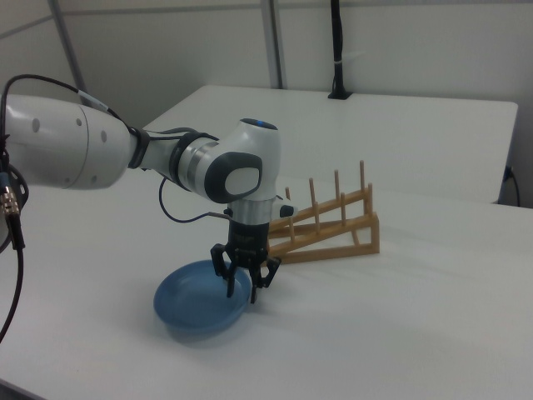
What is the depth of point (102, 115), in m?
0.643
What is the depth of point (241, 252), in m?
0.955
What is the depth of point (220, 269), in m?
0.980
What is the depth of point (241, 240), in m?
0.916
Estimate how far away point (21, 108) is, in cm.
56.7
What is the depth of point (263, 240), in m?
0.930
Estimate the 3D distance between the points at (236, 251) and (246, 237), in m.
0.057
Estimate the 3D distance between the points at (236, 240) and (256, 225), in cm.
4.6
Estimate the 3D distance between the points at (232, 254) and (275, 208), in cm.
12.9
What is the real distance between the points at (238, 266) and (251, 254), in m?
0.038
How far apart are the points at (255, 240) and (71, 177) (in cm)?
38.4
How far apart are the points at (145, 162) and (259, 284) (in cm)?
32.4
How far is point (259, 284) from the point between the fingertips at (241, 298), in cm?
5.7
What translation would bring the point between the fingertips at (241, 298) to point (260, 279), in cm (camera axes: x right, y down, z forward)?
3.7, -4.2, -2.4
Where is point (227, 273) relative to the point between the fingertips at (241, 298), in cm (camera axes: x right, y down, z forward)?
-2.6, -5.3, -2.4
